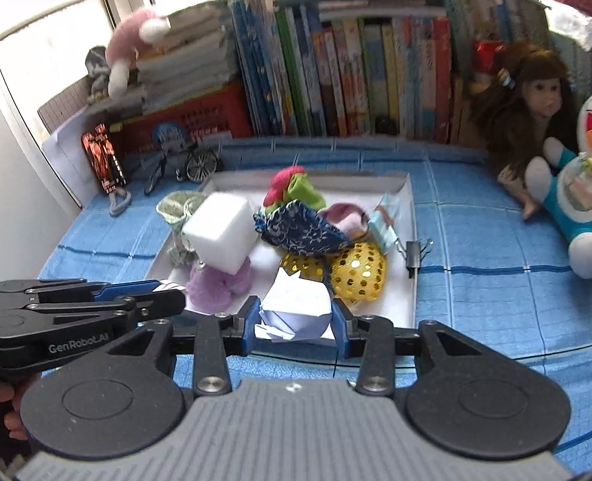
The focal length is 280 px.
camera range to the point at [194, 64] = 38.8 cm.
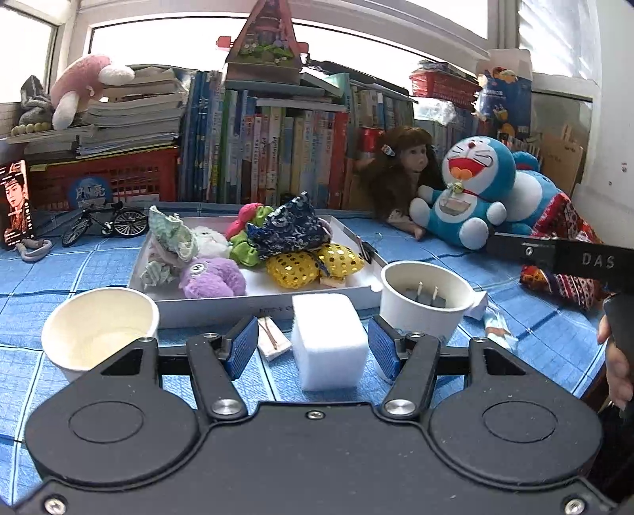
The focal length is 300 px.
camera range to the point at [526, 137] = 74.0 cm.
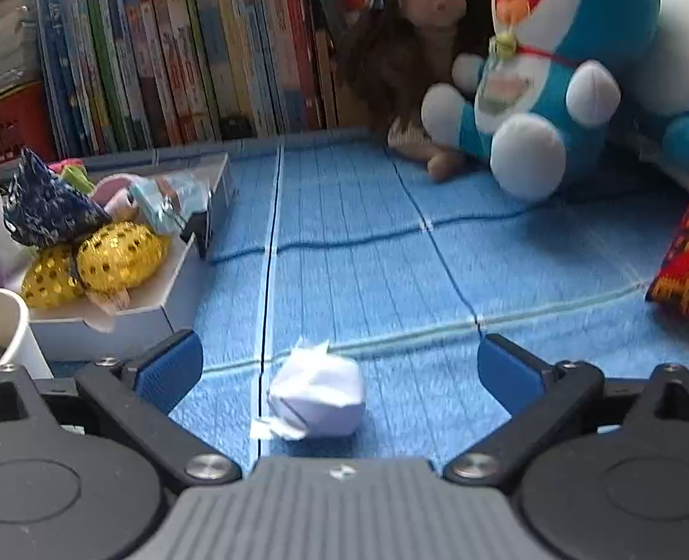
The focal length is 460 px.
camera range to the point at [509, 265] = 26.6 cm.
